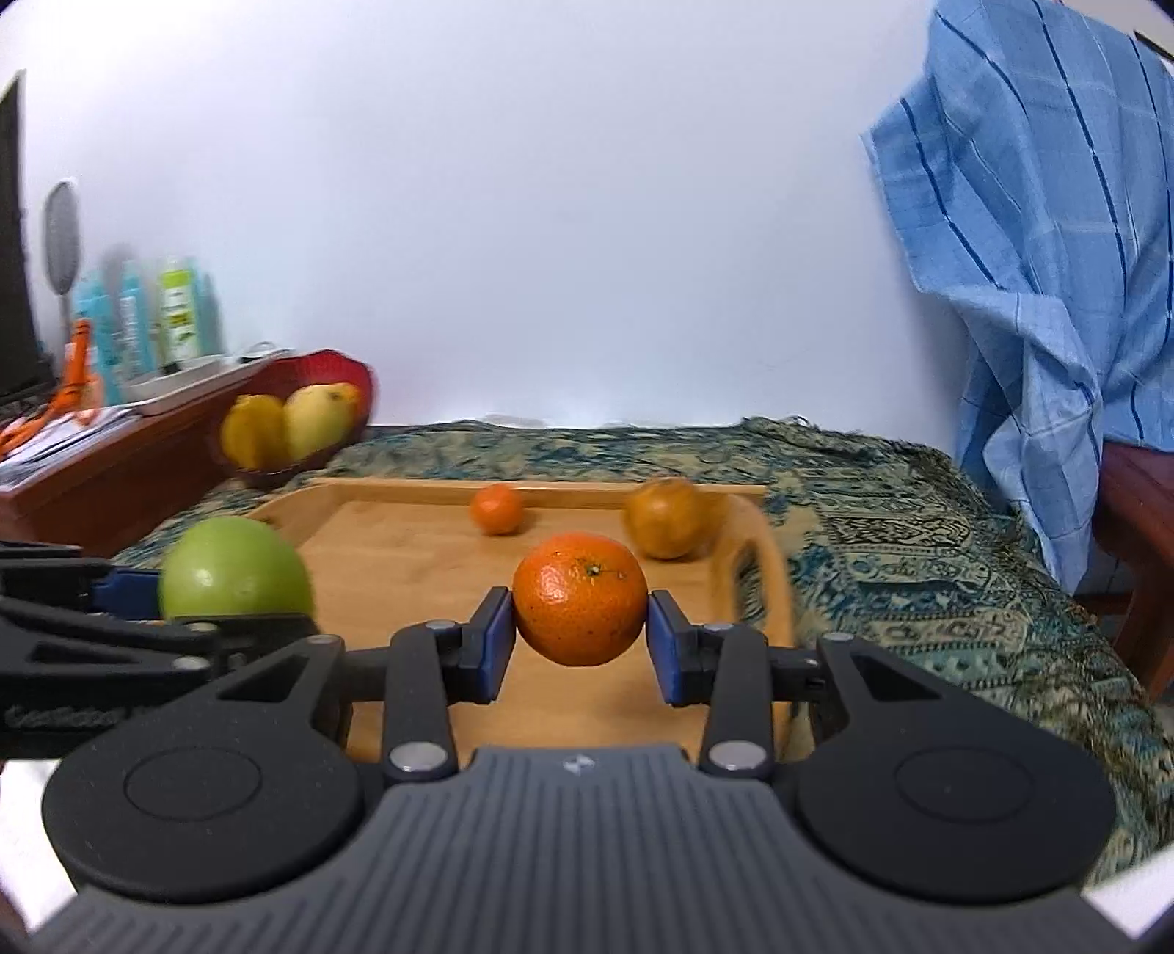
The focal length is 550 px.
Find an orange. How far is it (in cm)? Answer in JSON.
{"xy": [580, 591], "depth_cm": 13.0}
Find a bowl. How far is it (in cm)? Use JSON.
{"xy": [283, 376], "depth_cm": 65.0}
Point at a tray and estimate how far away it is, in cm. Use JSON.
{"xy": [393, 555], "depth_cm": 35.8}
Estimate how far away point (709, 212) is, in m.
0.609
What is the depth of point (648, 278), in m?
0.655
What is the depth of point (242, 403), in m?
0.479
